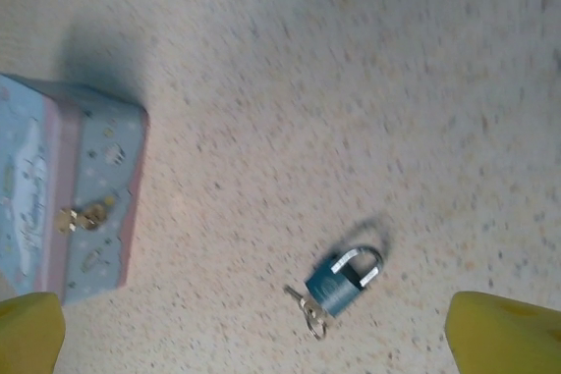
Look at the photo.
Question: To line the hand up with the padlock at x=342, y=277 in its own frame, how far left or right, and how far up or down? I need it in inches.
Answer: 1.8 right; 2.5 down

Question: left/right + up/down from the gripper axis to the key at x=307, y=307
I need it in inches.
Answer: 1.3 right; 3.9 down

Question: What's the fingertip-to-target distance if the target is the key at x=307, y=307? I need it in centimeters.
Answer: 14.3

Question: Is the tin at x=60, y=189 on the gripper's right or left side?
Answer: left

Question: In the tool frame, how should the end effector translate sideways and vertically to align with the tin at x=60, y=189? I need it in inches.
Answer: 5.3 left; 2.4 down

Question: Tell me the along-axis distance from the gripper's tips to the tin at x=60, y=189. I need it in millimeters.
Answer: 168

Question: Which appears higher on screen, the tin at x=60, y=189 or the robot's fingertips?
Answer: the tin at x=60, y=189

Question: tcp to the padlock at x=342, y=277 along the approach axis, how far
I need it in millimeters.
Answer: 83

